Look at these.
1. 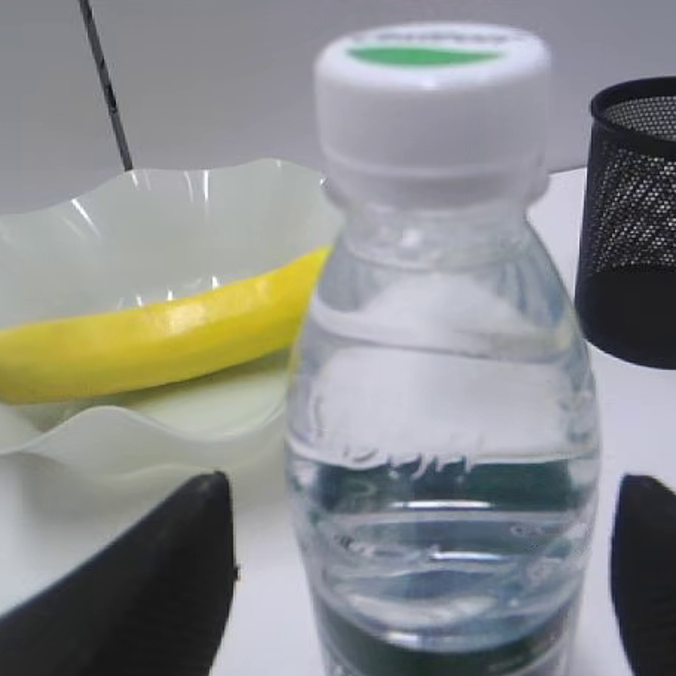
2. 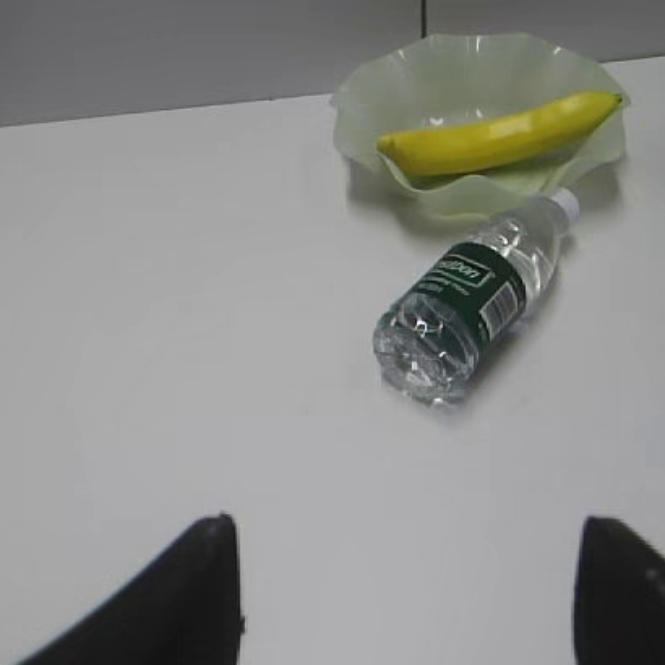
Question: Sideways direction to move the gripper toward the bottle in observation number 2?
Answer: Right.

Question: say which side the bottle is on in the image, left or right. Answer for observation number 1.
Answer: Right.

